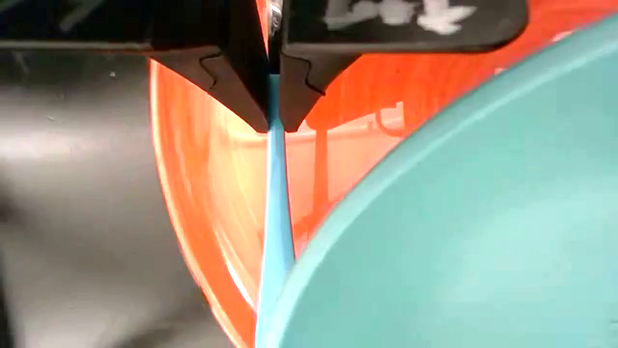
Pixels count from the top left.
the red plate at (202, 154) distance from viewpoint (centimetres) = 13
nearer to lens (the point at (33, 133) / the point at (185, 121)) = point at (185, 121)
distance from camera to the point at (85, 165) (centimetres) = 20
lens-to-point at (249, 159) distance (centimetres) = 12
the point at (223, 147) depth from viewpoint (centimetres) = 13
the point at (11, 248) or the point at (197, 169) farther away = point at (11, 248)
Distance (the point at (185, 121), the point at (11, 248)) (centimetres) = 24
